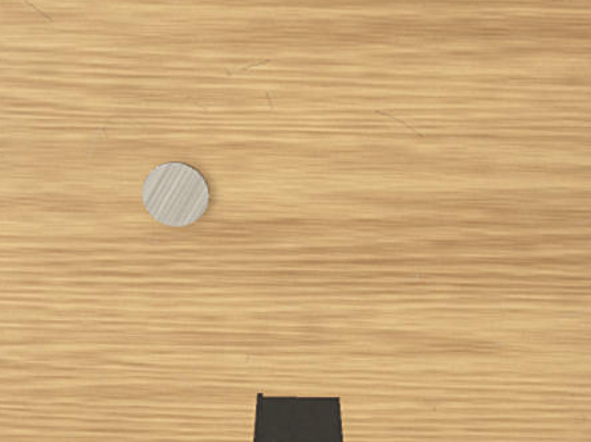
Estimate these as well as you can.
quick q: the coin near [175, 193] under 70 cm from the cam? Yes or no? yes
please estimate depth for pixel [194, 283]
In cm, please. approx. 33.2 cm
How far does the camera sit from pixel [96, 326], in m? approx. 0.338 m
